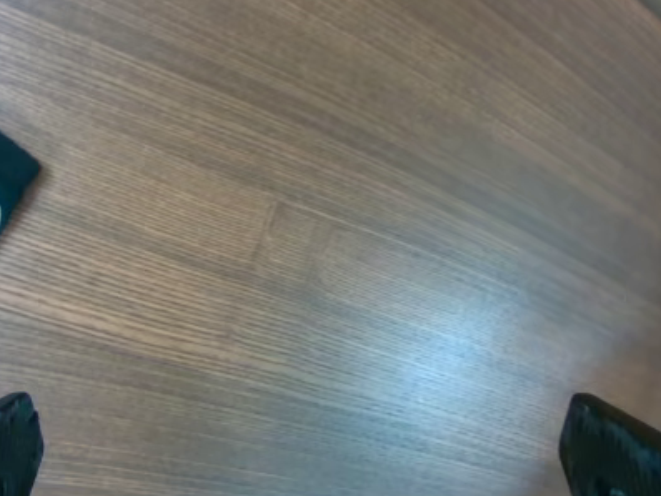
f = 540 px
Prompt: From where the camera stands, is the spot at pixel (520, 468) or the spot at pixel (368, 373) closer?
A. the spot at pixel (368, 373)
B. the spot at pixel (520, 468)
Response: A.

Prompt: From where the camera stands, is the spot at pixel (420, 220) or the spot at pixel (150, 153) closer?
A. the spot at pixel (420, 220)
B. the spot at pixel (150, 153)
Response: B.

Prompt: From where the camera stands, is the spot at pixel (400, 342) or the spot at pixel (127, 253) closer?
A. the spot at pixel (127, 253)
B. the spot at pixel (400, 342)
Response: A.

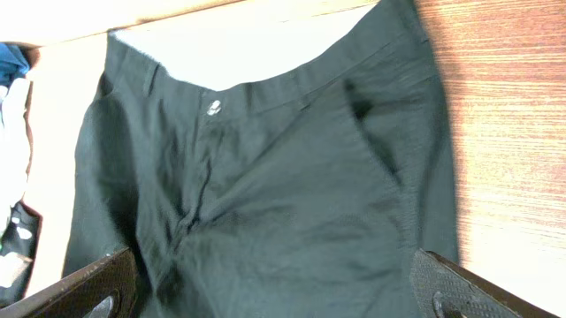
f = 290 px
Prompt: From where the camera stands, is the spot at pixel (443, 150) or the spot at pixel (312, 227) closer?
A. the spot at pixel (312, 227)
B. the spot at pixel (443, 150)
Response: B.

Prompt: From where the camera stands, is the spot at pixel (523, 274) or the spot at pixel (280, 29) closer?
A. the spot at pixel (280, 29)
B. the spot at pixel (523, 274)
Response: B.

